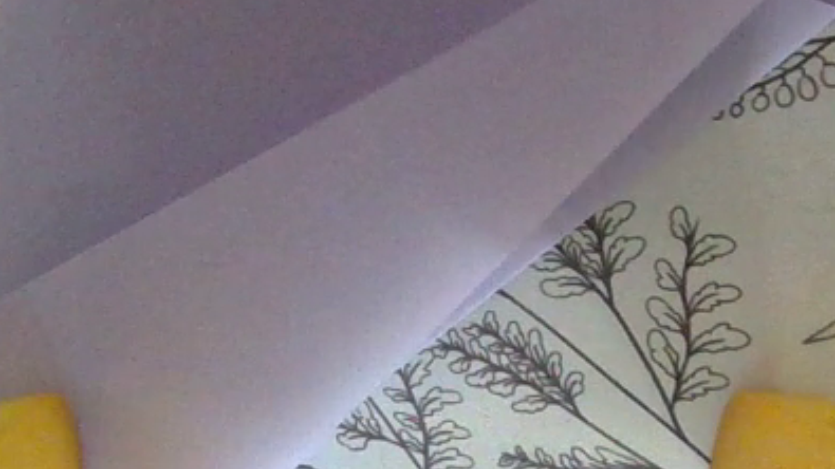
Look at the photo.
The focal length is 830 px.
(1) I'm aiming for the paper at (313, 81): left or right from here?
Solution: left
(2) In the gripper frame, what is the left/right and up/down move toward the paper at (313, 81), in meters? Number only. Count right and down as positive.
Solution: -0.010, -0.037
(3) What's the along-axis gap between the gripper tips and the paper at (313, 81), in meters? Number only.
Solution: 0.015
